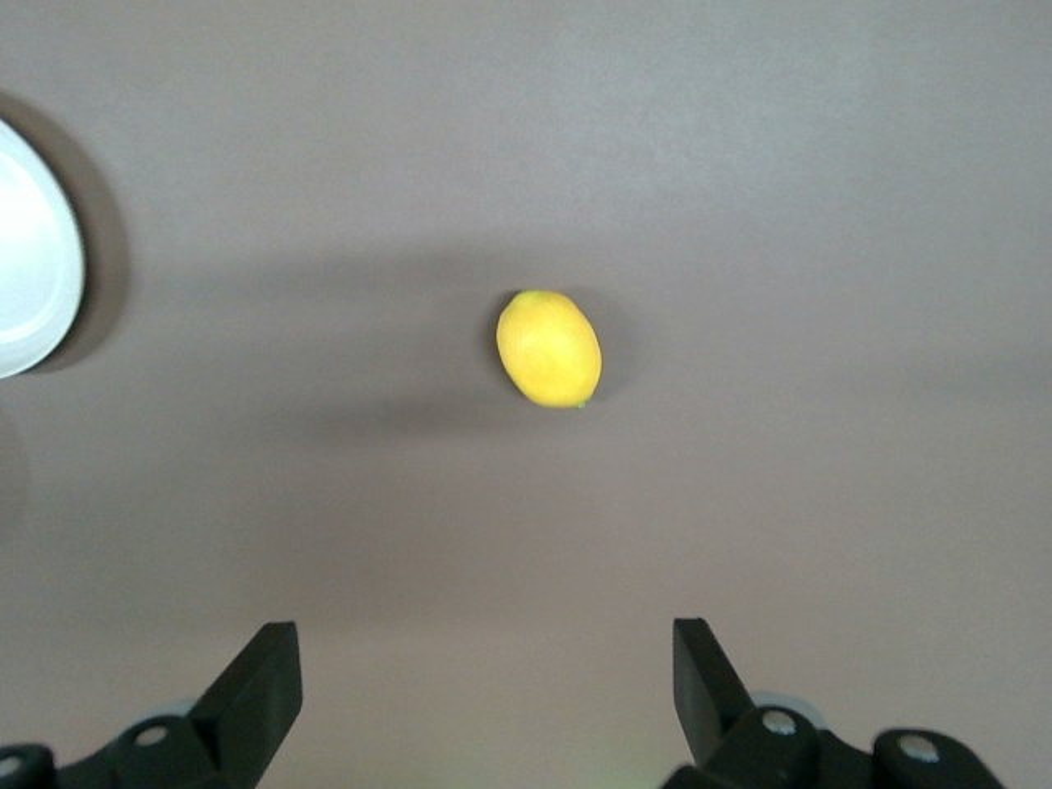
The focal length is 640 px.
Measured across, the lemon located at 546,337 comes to 6.6 cm.
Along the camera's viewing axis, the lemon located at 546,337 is 40.9 cm out.
